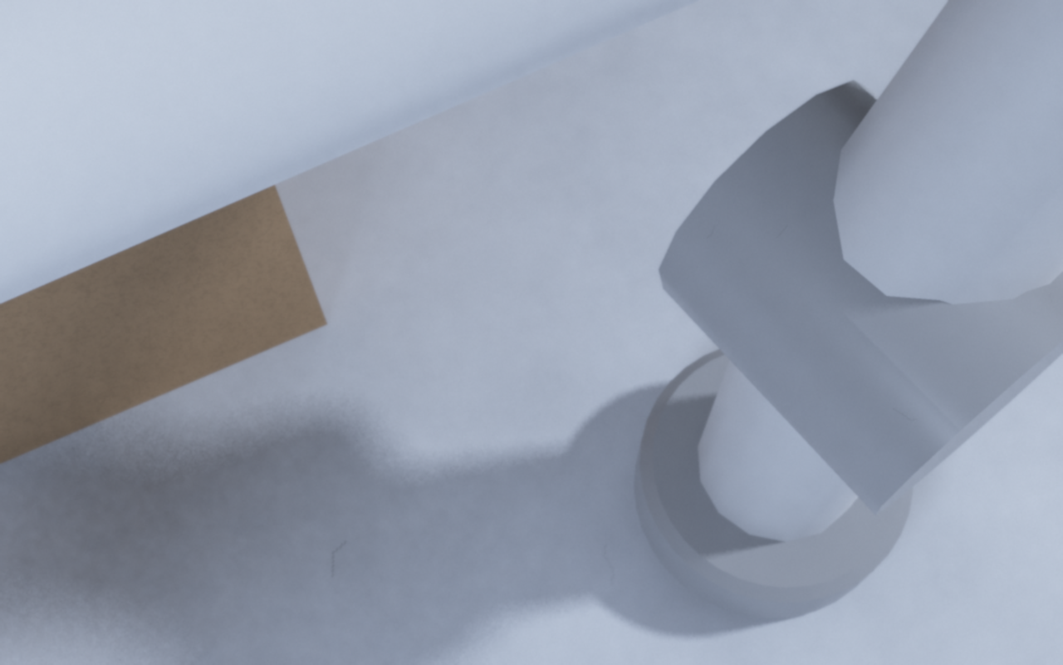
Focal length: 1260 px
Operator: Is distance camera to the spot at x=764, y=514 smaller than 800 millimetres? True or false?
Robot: True.
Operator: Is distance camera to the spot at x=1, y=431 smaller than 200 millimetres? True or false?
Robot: False.
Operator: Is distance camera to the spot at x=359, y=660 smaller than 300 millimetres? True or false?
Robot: False.
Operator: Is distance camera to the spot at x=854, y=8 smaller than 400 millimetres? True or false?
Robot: False.
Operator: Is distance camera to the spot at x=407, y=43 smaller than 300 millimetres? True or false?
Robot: True.
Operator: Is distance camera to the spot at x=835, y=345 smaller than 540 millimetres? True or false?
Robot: True.
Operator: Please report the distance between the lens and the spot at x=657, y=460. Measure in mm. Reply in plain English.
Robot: Approximately 421 millimetres.
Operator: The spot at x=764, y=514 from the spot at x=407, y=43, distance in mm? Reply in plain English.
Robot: Roughly 277 millimetres.
